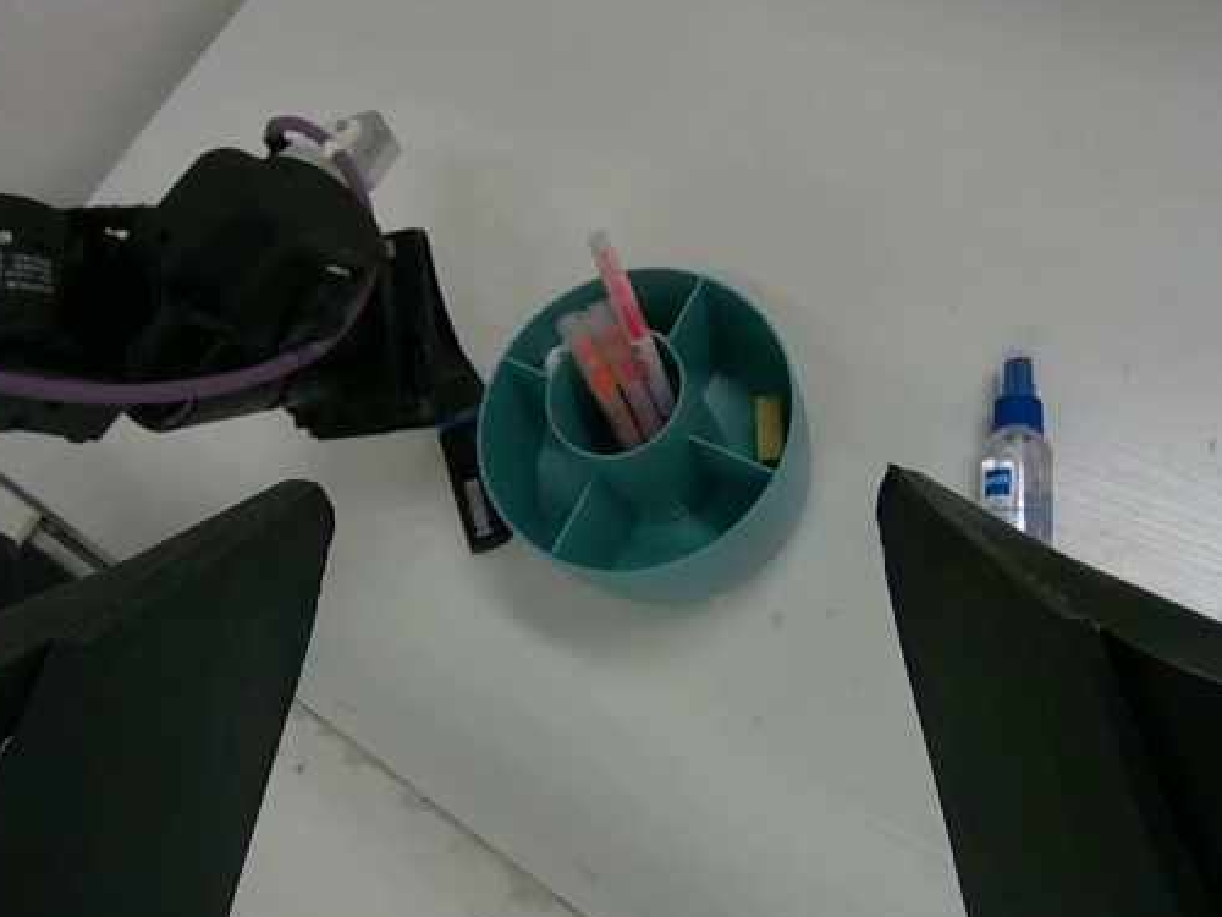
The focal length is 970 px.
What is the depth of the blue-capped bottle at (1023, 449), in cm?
42.6
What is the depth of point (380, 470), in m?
0.569
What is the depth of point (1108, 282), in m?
0.494
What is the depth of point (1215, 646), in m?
0.079
